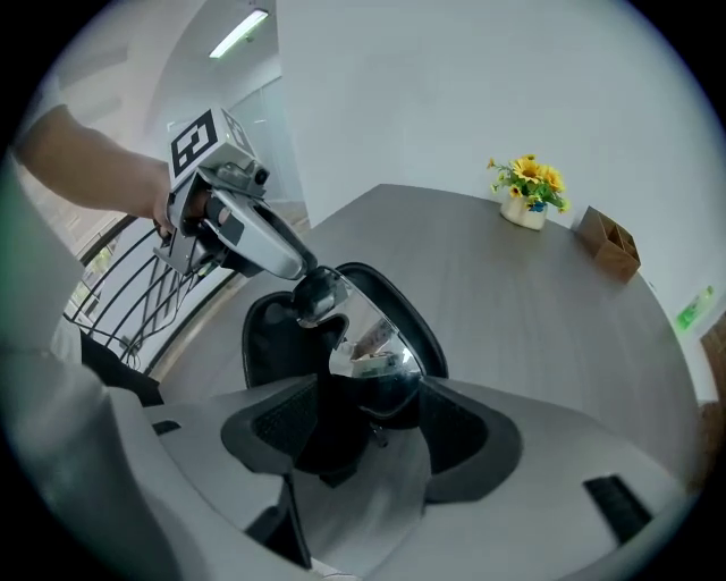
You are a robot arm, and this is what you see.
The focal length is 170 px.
How do the spot at <229, 258> and the spot at <209, 247> compare, which is closer to the camera? spot at <209, 247>
Please tell me the depth of the spot at <318, 144> as seen from the camera. (in centimeters) Digits only. 55
what depth is the spot at <360, 185> at
(in centimeters) Digits only. 62
How much larger is the depth of the spot at <475, 199> than that of the spot at <517, 228>? (in centimeters) Digits only. 14
Depth of the spot at <256, 293> from the viewer? (in centimeters) Digits only. 22
what is distance between the spot at <318, 144> and the spot at <517, 228>
(in centimeters) Digits only. 75
Can you measure the spot at <229, 258> to the spot at <256, 293>? (in centimeters) Digits only. 6
